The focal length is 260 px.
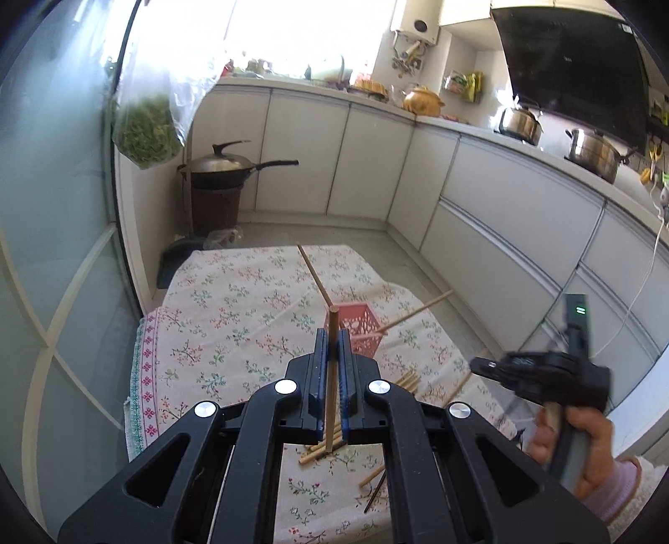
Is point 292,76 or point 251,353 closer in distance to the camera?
point 251,353

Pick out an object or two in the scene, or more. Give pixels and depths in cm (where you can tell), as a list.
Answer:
- floral-clothed worktop [234, 318]: 45.5 cm
- pink basket [361, 331]

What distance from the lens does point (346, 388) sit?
0.08m

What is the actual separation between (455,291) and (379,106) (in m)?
1.00

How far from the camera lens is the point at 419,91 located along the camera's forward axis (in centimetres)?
111.6

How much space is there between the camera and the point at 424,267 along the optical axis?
1.29 m

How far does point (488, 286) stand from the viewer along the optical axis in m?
0.88

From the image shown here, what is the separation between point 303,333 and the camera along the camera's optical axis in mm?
465

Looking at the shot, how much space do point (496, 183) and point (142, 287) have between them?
115.1 centimetres

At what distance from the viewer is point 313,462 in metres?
0.27

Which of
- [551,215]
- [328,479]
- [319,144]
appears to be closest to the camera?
[328,479]

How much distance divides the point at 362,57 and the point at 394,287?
174.6cm

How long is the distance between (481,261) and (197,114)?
1.40 metres

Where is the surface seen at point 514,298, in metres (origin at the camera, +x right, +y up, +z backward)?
(0.640, -0.091, -0.752)

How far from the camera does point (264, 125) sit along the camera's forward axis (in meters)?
1.05

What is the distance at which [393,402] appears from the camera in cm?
6.9

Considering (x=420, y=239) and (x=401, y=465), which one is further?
(x=420, y=239)

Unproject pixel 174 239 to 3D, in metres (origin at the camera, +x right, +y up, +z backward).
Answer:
(-0.738, 0.156, -1.016)
